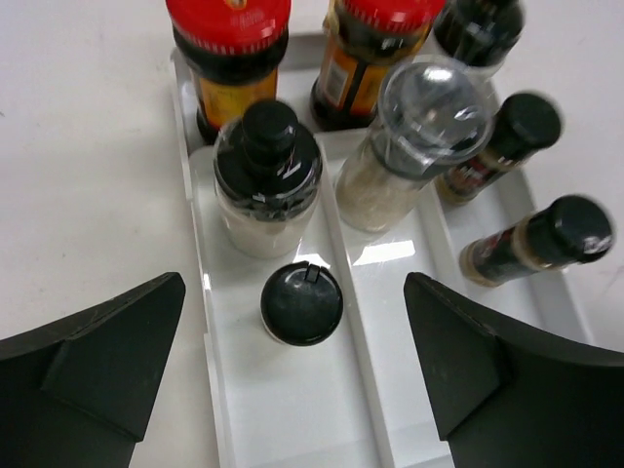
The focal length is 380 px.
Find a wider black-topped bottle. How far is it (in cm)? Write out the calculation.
Location: (267, 161)
Edge pixels: (215, 178), (320, 178)
Span in pixels = 320 - 215 = 105 px
Actual span ~ 5.4 cm
Depth = focal length * actual span / span in pixels = 380 * 5.4 / 105 = 19.5 cm
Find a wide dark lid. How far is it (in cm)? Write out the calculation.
Location: (302, 294)
Edge pixels: (302, 262), (302, 345)
Span in pixels = 345 - 262 = 83 px
Actual span ~ 4.0 cm
Depth = focal length * actual span / span in pixels = 380 * 4.0 / 83 = 18.3 cm
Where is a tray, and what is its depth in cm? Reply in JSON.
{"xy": [380, 416], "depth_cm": 25.8}
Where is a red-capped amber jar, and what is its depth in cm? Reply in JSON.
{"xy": [232, 41], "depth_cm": 19.2}
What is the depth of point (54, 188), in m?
0.295
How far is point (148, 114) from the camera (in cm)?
32.2
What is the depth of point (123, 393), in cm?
10.2
